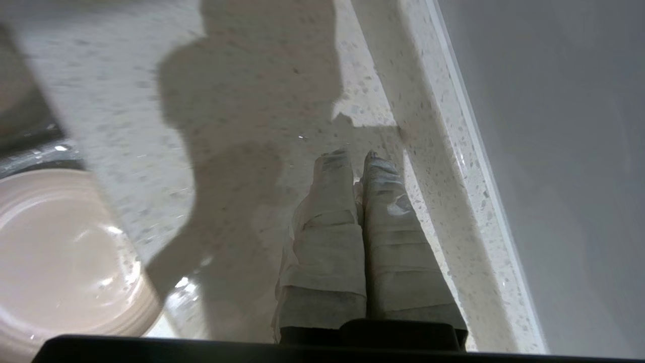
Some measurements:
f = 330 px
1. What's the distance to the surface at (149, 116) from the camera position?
15.5 cm
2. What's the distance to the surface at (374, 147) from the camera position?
18.8 cm
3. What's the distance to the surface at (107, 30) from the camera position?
15.0 cm
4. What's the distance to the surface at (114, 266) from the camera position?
34.6 cm
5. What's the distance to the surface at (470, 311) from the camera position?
20.3 cm
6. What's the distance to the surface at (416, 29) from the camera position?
15.2 cm
